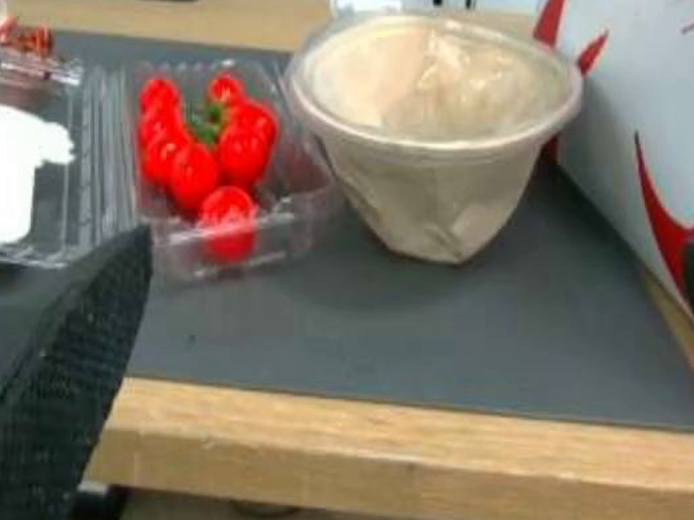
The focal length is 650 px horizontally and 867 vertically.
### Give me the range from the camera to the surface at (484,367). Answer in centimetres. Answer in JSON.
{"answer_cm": 29.0}

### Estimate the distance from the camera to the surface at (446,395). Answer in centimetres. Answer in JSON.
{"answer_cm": 27.6}

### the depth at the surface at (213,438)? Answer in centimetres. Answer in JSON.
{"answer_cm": 25.6}

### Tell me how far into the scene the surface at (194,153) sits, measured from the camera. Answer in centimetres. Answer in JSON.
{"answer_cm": 36.6}

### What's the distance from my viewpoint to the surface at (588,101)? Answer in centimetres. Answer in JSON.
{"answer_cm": 39.7}

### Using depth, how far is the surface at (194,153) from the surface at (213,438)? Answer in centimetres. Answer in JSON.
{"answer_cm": 15.1}

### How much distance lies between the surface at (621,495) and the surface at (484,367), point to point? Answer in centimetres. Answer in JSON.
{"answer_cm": 6.9}

